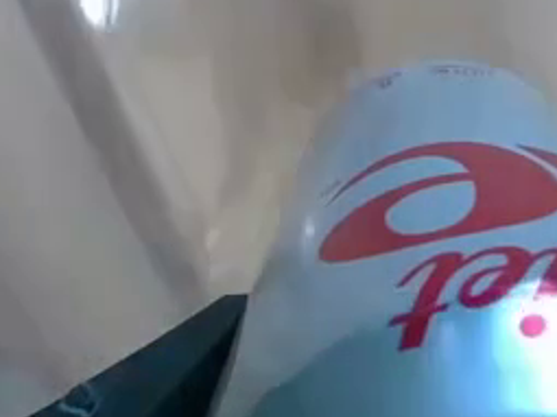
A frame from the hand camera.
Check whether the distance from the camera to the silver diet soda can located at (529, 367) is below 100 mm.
Yes
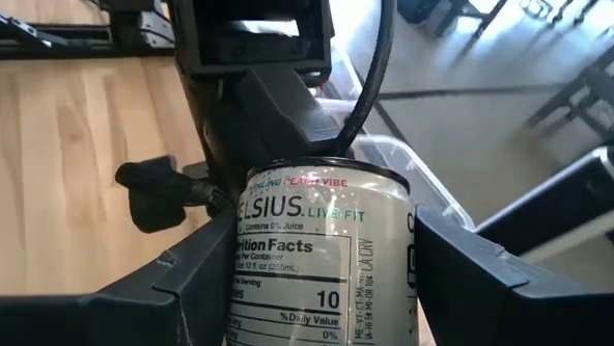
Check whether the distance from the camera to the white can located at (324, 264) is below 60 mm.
No
